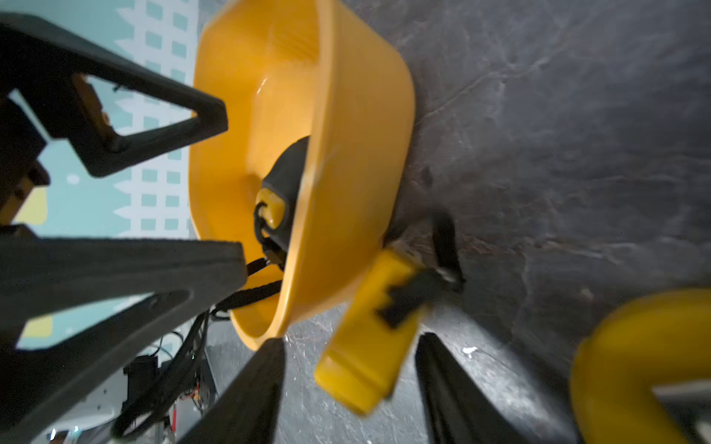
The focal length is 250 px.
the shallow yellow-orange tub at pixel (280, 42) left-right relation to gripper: Left
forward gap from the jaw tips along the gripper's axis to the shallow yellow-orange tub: 7 inches
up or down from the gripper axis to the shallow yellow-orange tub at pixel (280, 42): Up
